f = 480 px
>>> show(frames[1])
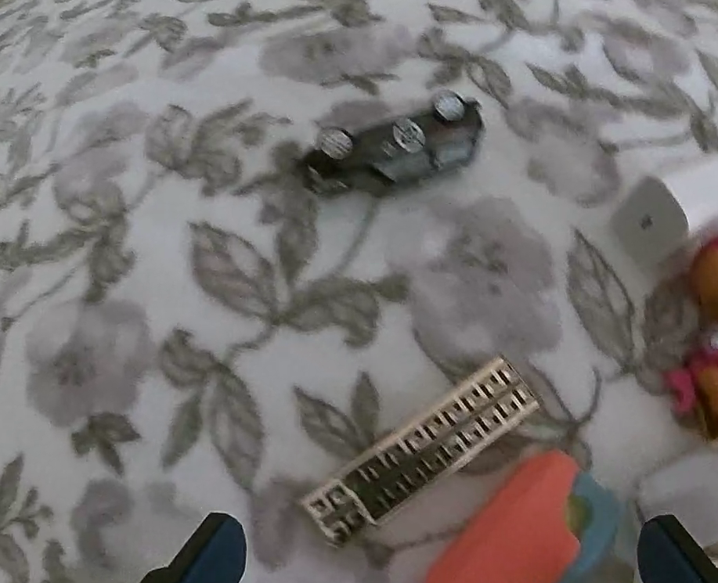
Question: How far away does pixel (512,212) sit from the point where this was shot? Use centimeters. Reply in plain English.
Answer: Estimated at 18 centimetres.

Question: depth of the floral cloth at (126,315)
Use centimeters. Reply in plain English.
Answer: Maybe 19 centimetres.

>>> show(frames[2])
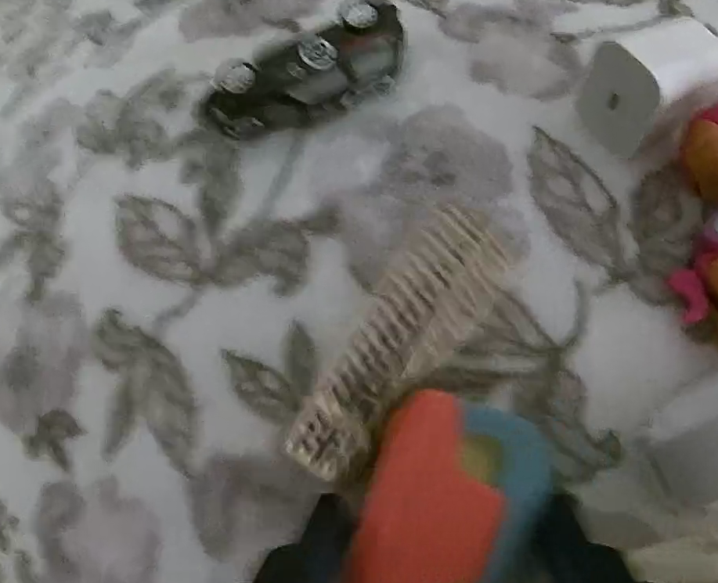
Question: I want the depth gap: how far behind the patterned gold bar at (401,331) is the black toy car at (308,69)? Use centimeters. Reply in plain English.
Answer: 2 centimetres farther.

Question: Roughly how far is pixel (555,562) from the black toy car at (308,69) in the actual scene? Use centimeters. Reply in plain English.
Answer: roughly 15 centimetres

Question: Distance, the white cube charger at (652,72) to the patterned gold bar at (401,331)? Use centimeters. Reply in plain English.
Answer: Estimated: 10 centimetres.

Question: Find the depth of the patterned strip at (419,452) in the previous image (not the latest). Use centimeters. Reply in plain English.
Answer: Approximately 14 centimetres.

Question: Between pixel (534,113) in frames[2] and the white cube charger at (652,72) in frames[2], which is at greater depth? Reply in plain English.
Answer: Pixel (534,113) in frames[2] is more distant.

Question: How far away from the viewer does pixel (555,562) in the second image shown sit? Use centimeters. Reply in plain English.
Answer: It's roughly 8 centimetres from the lens.

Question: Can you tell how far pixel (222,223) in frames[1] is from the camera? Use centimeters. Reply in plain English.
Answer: Somewhere near 20 centimetres.

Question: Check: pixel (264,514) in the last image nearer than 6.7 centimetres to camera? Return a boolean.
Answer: False

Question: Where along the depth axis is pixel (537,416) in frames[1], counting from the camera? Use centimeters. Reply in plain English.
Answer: I'd say 15 centimetres.

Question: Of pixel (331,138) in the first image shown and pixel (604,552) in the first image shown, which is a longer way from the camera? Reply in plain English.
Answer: Pixel (331,138) in the first image shown.

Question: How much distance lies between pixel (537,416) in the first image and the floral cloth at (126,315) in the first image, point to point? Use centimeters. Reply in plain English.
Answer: It comes to 17 centimetres.

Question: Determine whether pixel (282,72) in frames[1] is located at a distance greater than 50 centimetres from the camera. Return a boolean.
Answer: False

